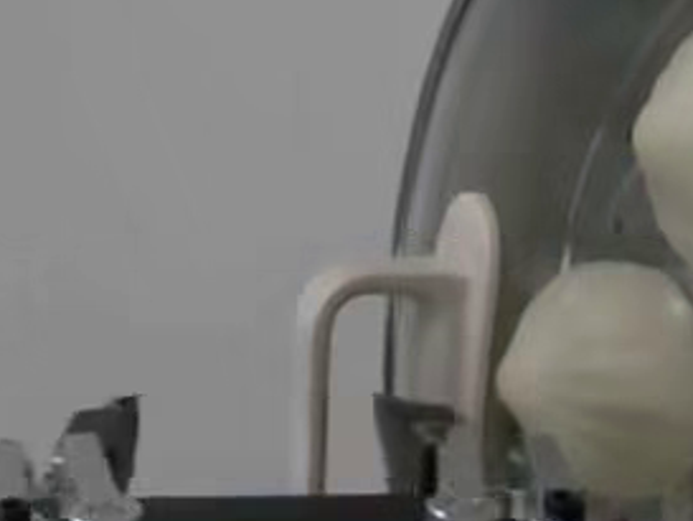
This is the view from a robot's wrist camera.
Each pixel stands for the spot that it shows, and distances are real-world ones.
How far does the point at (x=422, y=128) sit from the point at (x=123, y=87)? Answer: About 22.7 centimetres.
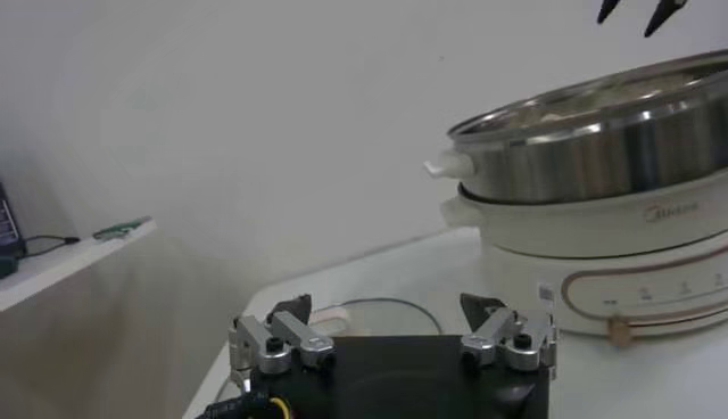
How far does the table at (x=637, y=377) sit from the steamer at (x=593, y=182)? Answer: About 16.7 centimetres.
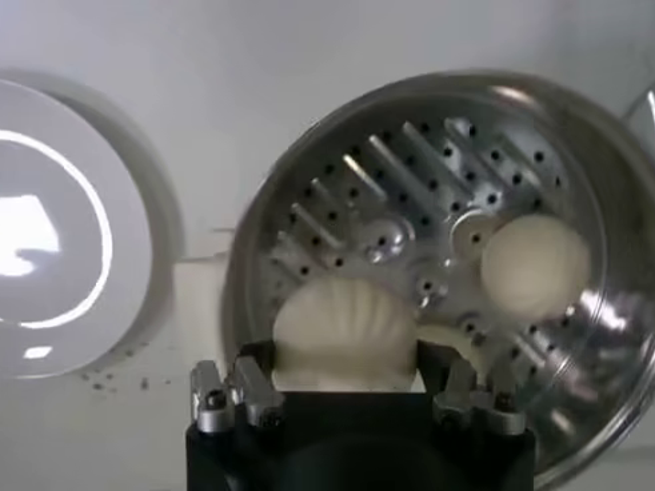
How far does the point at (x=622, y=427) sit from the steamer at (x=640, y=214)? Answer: About 14.7 centimetres.
